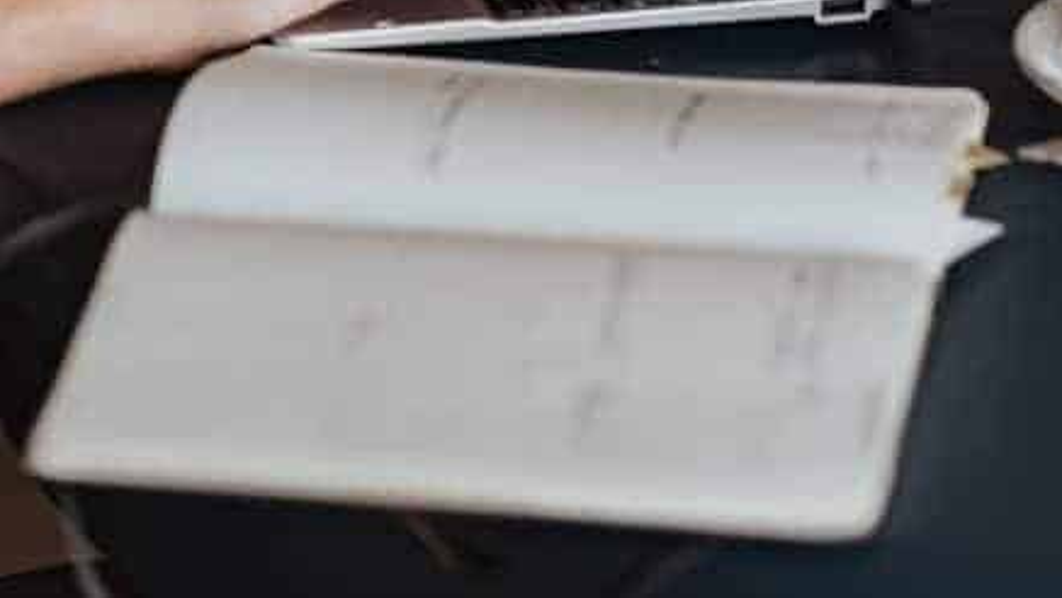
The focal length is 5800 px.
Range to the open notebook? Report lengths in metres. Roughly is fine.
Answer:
About 1.4 metres
